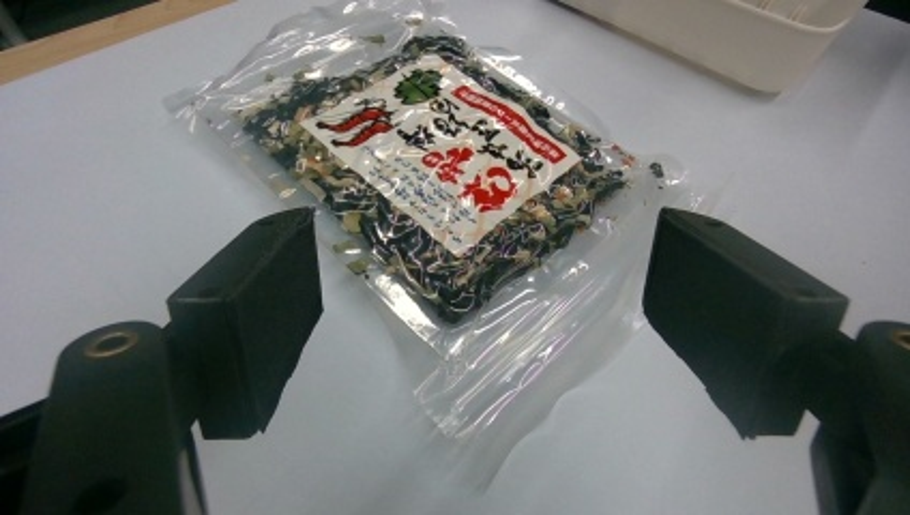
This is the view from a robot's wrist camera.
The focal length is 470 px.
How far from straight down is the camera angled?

approximately 36°

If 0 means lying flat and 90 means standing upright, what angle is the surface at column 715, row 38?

approximately 80°

